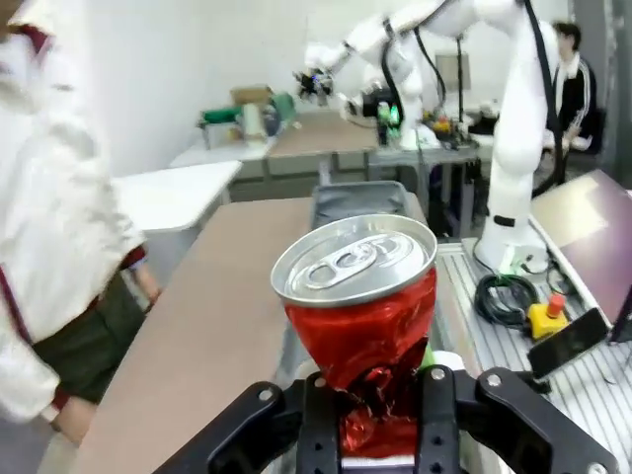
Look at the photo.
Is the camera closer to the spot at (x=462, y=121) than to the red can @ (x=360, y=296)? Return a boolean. false
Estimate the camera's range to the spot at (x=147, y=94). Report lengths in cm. The camera is 211.8 cm from the spot at (x=147, y=94).
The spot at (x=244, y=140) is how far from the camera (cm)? Approximately 208.9 cm.
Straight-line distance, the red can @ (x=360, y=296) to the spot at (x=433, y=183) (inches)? It comes to 93.6 in.
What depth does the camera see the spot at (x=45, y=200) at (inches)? I'd say 17.5 in.
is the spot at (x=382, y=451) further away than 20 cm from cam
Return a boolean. false
